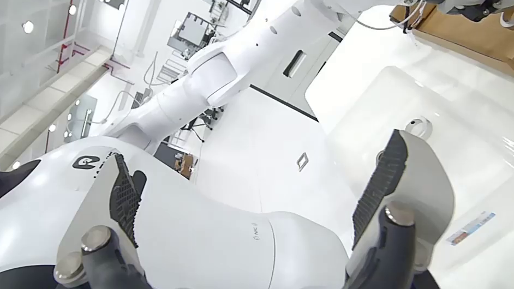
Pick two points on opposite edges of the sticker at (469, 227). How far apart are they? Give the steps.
Real size: about 6.8 cm
Opposite edges: (450, 242), (491, 212)
Apparent size = sqrt((491 - 450)^2 + (242 - 212)^2) = 51 px
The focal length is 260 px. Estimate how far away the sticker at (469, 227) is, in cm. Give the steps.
Depth = focal length * real size / apparent size = 260 * 6.8 / 51 = 34.7 cm
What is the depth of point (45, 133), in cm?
468.8
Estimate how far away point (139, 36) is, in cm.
520.0
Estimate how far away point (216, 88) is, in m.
0.460
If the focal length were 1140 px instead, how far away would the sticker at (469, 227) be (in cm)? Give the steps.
Depth = focal length * real size / apparent size = 1140 * 6.8 / 51 = 152.0 cm
